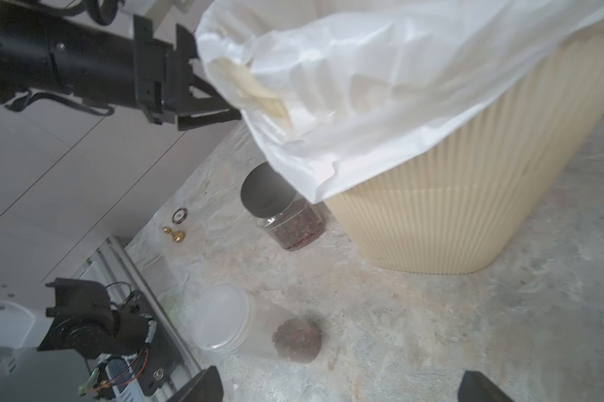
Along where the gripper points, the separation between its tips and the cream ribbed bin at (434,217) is 14 cm.
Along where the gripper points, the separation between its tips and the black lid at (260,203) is 28 cm.
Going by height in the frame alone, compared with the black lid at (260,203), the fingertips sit lower.
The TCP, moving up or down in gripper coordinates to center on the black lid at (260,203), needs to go 3 cm down.
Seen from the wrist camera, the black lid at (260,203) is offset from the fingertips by 11 cm left.
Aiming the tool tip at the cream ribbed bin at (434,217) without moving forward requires 8 cm right and 1 cm up.
